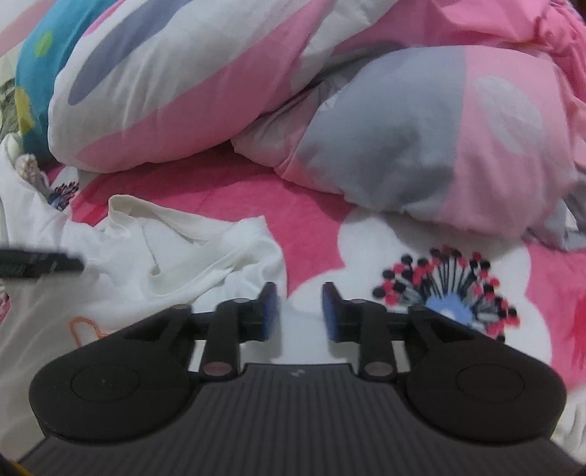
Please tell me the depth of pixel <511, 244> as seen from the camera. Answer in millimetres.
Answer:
203 millimetres
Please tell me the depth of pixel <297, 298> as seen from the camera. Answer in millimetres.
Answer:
215 millimetres
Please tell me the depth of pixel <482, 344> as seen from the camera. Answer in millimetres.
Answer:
61 millimetres
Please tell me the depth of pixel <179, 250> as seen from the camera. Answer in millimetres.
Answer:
247 millimetres
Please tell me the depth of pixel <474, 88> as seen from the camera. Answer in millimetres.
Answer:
137 millimetres
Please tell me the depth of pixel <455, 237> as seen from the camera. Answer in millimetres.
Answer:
217 millimetres
